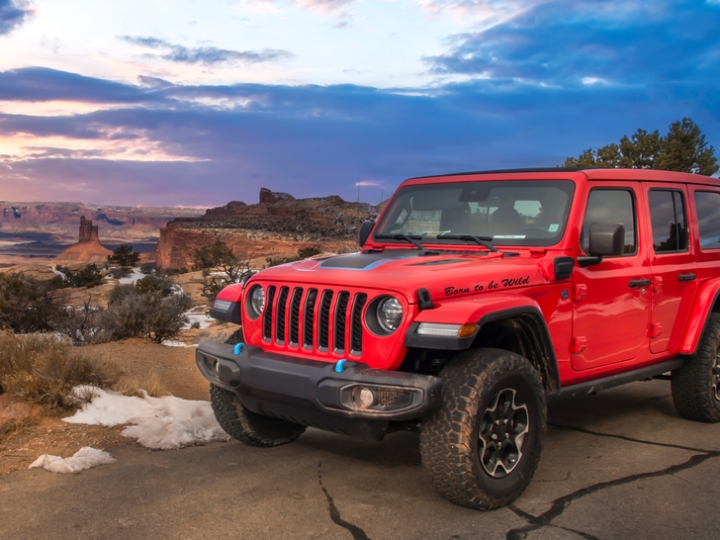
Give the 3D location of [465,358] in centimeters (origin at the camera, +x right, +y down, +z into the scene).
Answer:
(63, 53, 435)

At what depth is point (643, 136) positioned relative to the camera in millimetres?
31386

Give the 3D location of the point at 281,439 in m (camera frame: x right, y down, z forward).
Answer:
(-0.63, 1.35, 5.76)

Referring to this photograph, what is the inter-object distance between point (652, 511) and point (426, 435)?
147cm

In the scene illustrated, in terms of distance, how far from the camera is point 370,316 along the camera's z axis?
4311mm

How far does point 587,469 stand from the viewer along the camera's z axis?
523cm

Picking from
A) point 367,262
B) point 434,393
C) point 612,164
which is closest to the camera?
point 434,393

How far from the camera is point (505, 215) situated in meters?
5.57

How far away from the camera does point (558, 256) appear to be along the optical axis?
16.6 ft

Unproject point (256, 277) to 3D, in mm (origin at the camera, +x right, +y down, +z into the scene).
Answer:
(-713, 51, 4989)

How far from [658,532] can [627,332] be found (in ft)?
6.19

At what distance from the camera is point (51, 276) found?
43050mm

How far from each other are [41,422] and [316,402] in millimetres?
3237

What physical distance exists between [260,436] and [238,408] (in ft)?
1.00

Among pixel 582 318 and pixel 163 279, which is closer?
pixel 582 318

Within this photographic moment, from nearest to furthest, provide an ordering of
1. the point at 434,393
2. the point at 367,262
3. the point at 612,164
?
1. the point at 434,393
2. the point at 367,262
3. the point at 612,164

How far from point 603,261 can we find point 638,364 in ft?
3.23

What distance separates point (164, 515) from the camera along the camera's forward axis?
4.29 meters

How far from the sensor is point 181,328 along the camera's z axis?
15283 mm

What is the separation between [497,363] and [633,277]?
1968 mm

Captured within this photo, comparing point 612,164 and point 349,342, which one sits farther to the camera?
point 612,164

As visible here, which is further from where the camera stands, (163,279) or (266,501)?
(163,279)

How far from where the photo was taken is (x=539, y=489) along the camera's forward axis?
4.82 m
